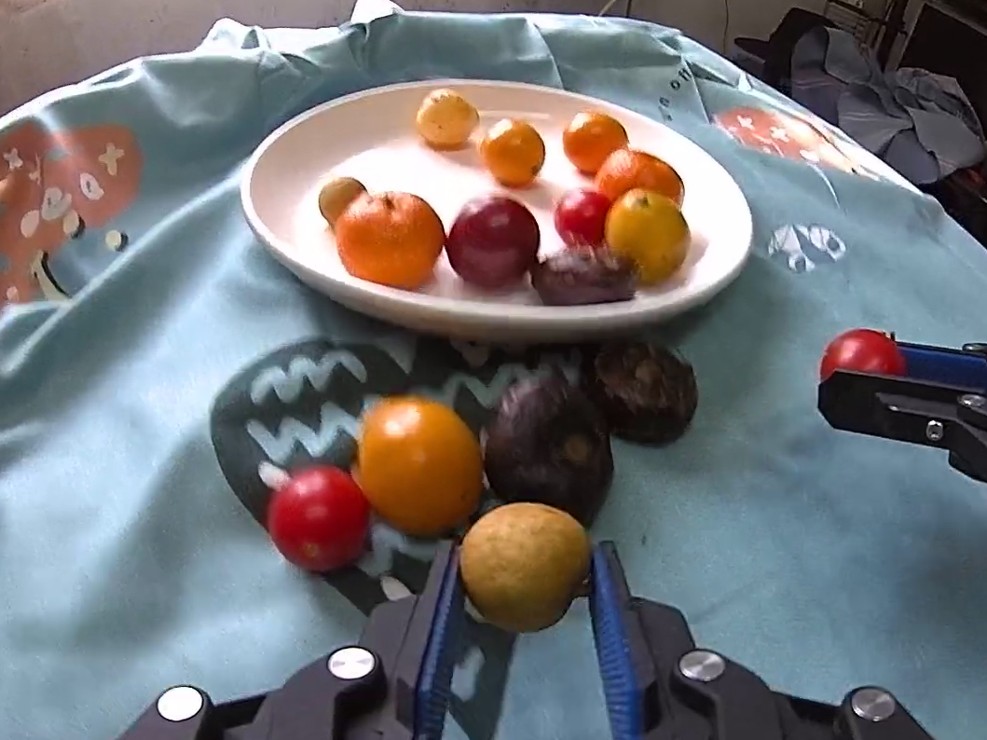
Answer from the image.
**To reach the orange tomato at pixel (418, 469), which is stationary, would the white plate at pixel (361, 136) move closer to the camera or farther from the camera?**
closer

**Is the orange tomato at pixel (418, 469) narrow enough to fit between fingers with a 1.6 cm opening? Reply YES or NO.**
NO

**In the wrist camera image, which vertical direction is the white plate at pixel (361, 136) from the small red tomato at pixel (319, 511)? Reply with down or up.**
up

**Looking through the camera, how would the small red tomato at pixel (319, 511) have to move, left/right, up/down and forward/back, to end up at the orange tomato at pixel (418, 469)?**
2.7 cm right / 1.1 cm up / 0.7 cm forward

